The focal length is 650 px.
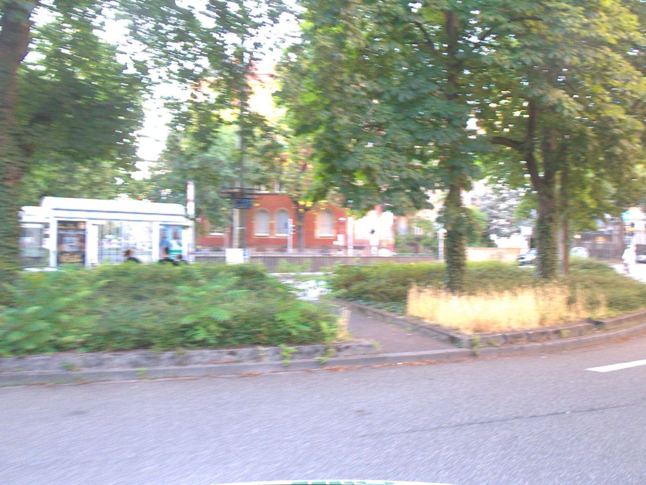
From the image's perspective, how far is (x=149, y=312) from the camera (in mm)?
9161

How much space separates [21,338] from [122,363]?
3.83 feet

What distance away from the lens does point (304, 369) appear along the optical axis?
8386 mm

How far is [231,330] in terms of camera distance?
8.54 metres

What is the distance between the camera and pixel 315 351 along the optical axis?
28.5ft

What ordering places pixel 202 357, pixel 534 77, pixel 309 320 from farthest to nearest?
pixel 534 77, pixel 309 320, pixel 202 357

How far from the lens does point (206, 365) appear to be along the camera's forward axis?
7946mm

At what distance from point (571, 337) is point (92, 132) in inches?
341

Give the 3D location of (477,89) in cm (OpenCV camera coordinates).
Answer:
(320, -301, 1352)

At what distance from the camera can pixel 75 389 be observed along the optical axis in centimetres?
707

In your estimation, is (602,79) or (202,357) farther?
(602,79)

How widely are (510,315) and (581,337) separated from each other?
1336mm

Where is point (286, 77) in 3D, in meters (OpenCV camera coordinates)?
(-0.53, -2.24, 9.25)

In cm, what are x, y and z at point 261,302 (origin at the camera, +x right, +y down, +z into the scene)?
(-90, 84, 945)

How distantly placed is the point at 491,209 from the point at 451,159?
188 ft

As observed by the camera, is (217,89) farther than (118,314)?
Yes

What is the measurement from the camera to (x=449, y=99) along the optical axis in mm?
13618

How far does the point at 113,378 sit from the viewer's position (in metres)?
7.54

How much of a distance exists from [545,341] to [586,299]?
14.8ft

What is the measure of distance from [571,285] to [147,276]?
10.7 metres

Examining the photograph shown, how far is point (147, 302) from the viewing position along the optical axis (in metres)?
9.59

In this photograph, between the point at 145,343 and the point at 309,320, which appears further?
the point at 309,320

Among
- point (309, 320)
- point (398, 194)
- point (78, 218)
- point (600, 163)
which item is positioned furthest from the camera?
point (78, 218)
